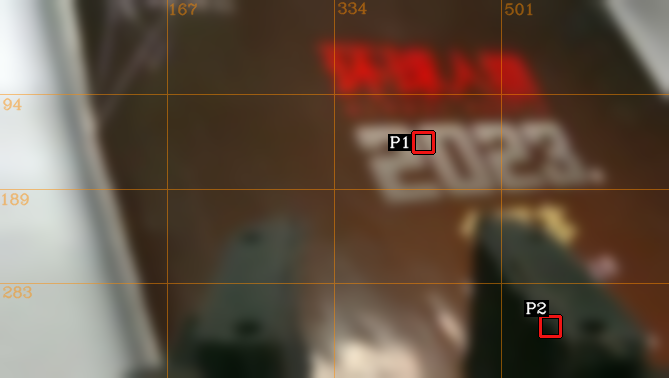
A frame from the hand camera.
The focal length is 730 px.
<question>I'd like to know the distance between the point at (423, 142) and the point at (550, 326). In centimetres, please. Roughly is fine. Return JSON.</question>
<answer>{"result_cm": 12}</answer>
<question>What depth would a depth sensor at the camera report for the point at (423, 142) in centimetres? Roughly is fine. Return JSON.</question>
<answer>{"result_cm": 19}</answer>
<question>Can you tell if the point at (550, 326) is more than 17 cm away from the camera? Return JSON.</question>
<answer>{"result": false}</answer>
